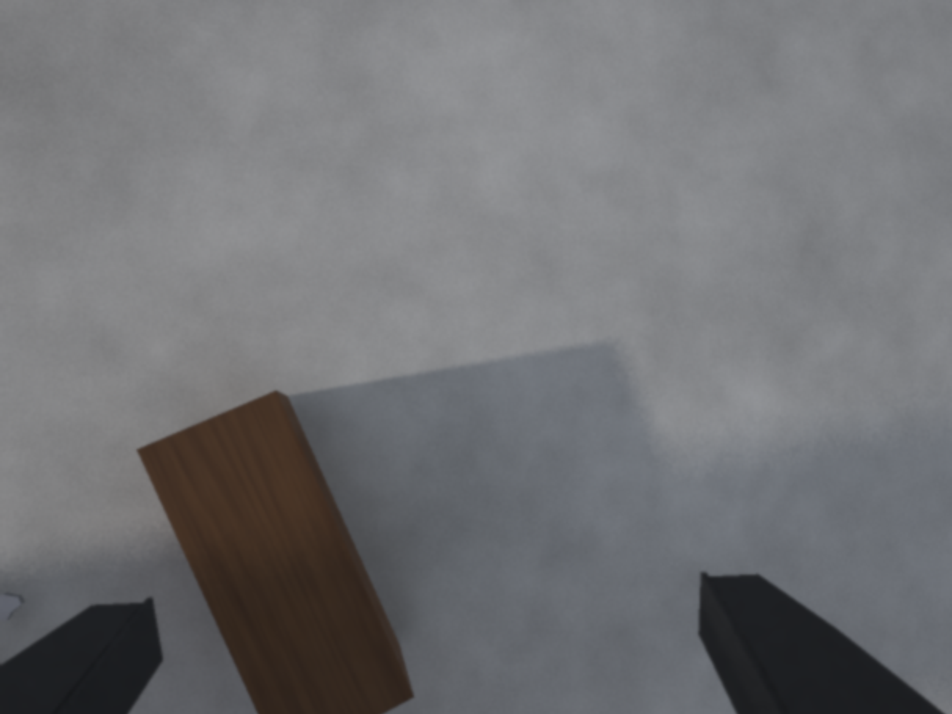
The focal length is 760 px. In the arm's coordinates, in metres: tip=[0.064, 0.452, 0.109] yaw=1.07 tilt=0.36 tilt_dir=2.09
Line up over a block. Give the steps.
Block: pixel (279, 573)
Going straight down, the gripper lands at: (383, 515)
Offset right in the picture ~ -0.028 m
Offset up in the picture ~ -0.006 m
Picture right, in the arm's axes = (cos(yaw), sin(yaw)) = (cos(1.07), sin(1.07)) = (0.480, 0.877)
Picture up, in the arm's axes = (-sin(yaw), cos(yaw)) = (-0.877, 0.480)
Move = offset right * picture right + offset up * picture up = -0.028 * (0.480, 0.877) + (-0.006) * (-0.877, 0.480) = (-0.008, -0.027) m
Target = tip + move = (0.064, 0.452) + (-0.008, -0.027) = (0.056, 0.425) m
Length of the move = sqrt((-0.008)**2 + (-0.027)**2) = 0.028 m
Lined up to begin with (within 0.02 m)? 0.028 >= 0.02, so no
